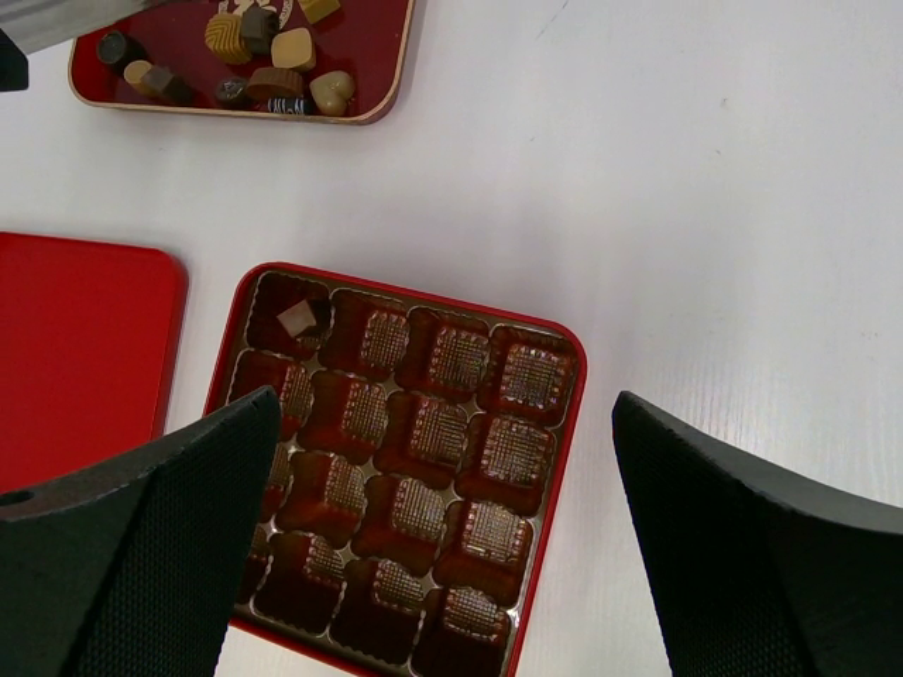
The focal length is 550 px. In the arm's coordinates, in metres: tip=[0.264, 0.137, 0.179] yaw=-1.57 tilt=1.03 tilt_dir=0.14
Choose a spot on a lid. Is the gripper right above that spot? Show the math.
Lid: at (89, 309)
Where the gripper would land: (513, 410)
Gap right in the image ≈ -0.285 m
Gap up in the image ≈ 0.066 m
Image right, in the arm's axes = (cos(yaw), sin(yaw)) = (cos(-1.57), sin(-1.57)) = (0.001, -1.000)
Image up, in the arm's axes = (-sin(yaw), cos(yaw)) = (1.000, 0.001)
Move = gap right × image right + gap up × image up = -0.285 × (0.001, -1.000) + 0.066 × (1.000, 0.001) = (0.066, 0.285) m
Target = tip + move = (0.264, 0.137) + (0.066, 0.285) = (0.330, 0.422) m
Distance to move = √(0.066² + 0.285²) = 0.293 m
Lined up (within 0.02 m)? 0.293 ≥ 0.02, so no
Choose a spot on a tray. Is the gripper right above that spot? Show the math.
Tray: at (431, 405)
Where the gripper would land: (513, 410)
Gap right in the image ≈ -0.045 m
Gap up in the image ≈ 0.003 m
Image right, in the arm's axes = (cos(yaw), sin(yaw)) = (cos(-1.57), sin(-1.57)) = (0.001, -1.000)
Image up, in the arm's axes = (-sin(yaw), cos(yaw)) = (1.000, 0.001)
Move = gap right × image right + gap up × image up = -0.045 × (0.001, -1.000) + 0.003 × (1.000, 0.001) = (0.003, 0.045) m
Target = tip + move = (0.264, 0.137) + (0.003, 0.045) = (0.267, 0.182) m
Distance to move = √(0.003² + 0.045²) = 0.045 m
Lined up (within 0.02 m)? 0.045 ≥ 0.02, so no
